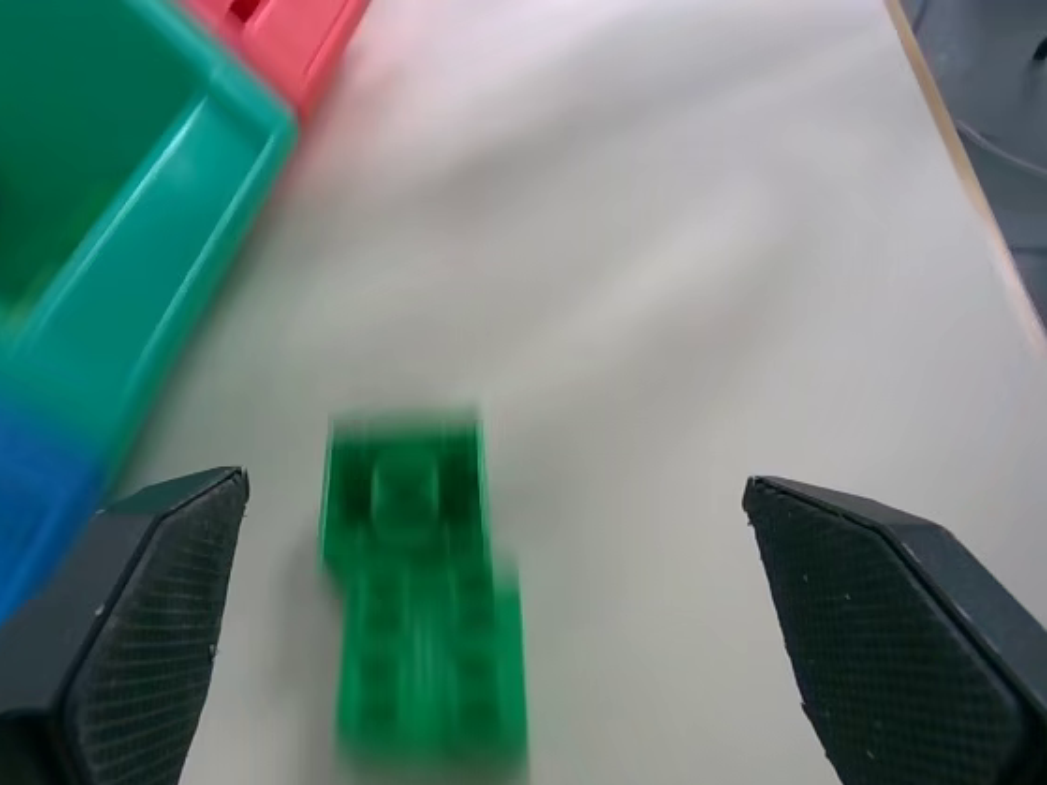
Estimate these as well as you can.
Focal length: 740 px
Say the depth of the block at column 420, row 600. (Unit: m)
approx. 0.143 m

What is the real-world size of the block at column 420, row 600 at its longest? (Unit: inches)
approx. 2.8 in

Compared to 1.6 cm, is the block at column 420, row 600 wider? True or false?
true

